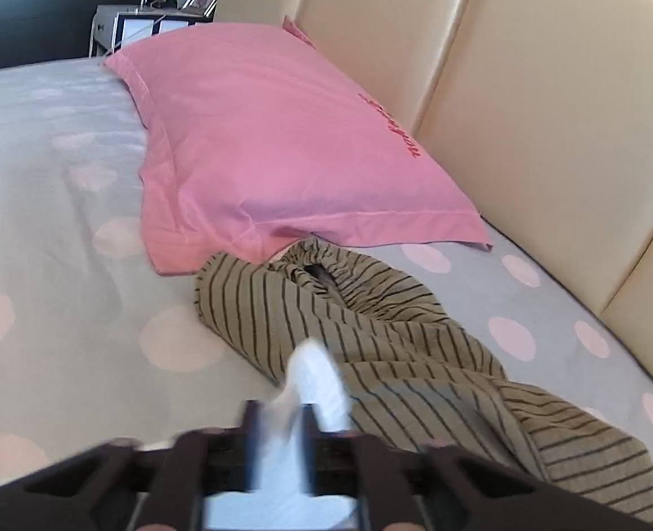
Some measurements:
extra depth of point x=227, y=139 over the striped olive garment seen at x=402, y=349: 18.1 cm
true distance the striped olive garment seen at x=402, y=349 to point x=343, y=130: 34.9 cm
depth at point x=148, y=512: 5.5 cm
